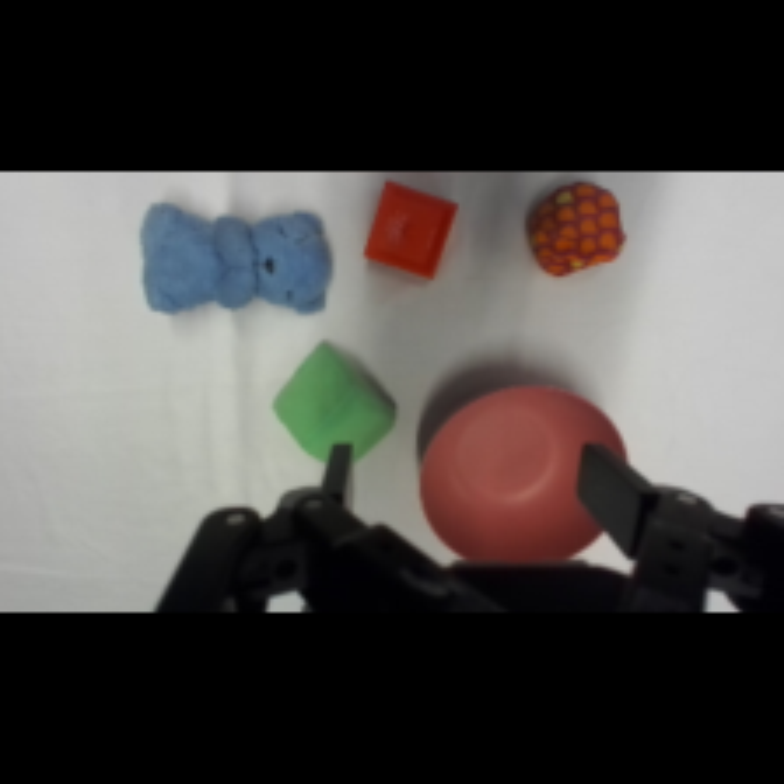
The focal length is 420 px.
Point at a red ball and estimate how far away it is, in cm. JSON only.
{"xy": [575, 229], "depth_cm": 31.0}
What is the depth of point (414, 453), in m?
0.417
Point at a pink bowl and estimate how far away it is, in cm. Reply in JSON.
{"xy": [519, 477], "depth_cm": 41.5}
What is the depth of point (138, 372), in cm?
39.6
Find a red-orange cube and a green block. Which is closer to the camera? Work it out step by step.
Red-orange cube: pixel (411, 229), depth ≈ 31.3 cm
Green block: pixel (334, 397), depth ≈ 36.1 cm
Depths: 31.3 < 36.1
Closer: red-orange cube
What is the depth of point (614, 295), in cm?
37.2
